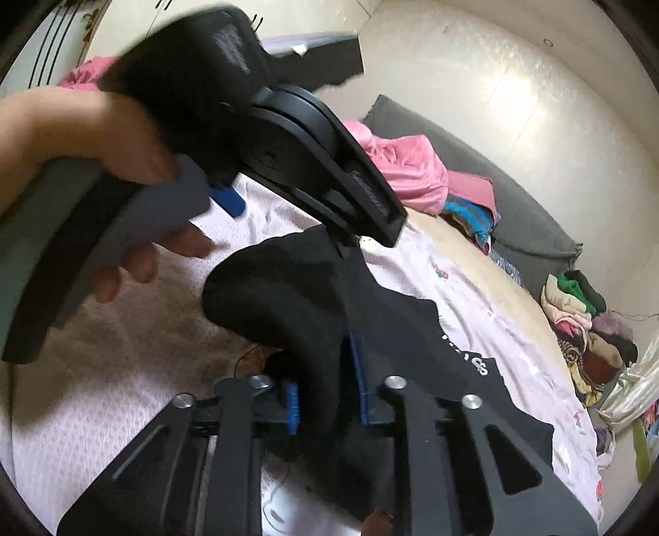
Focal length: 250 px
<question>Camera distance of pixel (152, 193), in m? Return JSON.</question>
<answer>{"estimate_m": 0.070}</answer>
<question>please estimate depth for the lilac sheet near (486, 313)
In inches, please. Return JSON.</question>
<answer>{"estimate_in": 18.1}</answer>
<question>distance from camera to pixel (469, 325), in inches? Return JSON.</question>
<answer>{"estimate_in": 14.4}</answer>
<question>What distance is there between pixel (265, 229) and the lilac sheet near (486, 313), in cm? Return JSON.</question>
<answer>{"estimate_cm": 47.3}</answer>
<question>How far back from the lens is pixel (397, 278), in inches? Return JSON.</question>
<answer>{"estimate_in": 12.9}</answer>
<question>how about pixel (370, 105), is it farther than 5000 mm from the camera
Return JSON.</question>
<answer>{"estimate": false}</answer>
